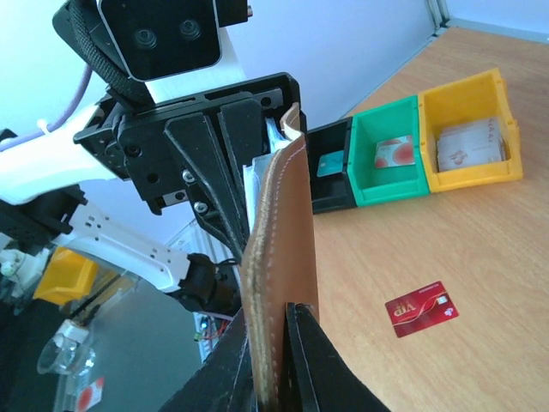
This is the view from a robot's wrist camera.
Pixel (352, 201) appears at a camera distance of 59.2 centimetres.
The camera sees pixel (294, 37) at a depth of 72.9 centimetres.
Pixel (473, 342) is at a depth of 40.6 centimetres.
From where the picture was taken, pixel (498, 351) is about 38.8 centimetres away.
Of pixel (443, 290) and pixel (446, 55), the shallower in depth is pixel (443, 290).
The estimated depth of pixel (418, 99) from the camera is 56.8 centimetres.
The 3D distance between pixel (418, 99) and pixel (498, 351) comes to 39.3 centimetres.
